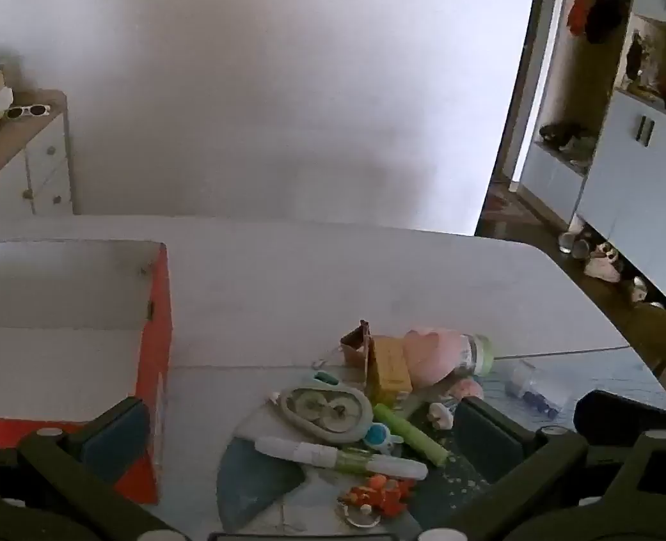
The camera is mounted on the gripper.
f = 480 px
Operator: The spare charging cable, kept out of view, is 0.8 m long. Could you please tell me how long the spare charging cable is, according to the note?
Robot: The spare charging cable is 0.8 m long.
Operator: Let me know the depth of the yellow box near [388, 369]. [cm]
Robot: 44.0 cm
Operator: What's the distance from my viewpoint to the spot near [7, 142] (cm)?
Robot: 82.0 cm
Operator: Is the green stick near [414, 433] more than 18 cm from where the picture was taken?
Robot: yep
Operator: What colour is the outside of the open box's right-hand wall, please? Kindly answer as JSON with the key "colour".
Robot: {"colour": "red"}
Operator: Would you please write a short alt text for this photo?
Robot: A robot gripper's view of a table with an open box and a small pile of assorted objects.
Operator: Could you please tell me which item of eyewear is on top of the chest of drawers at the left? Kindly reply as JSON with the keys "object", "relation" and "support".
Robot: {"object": "sunglasses", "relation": "on", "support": "chest of drawers"}
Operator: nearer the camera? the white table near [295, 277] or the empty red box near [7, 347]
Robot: the empty red box
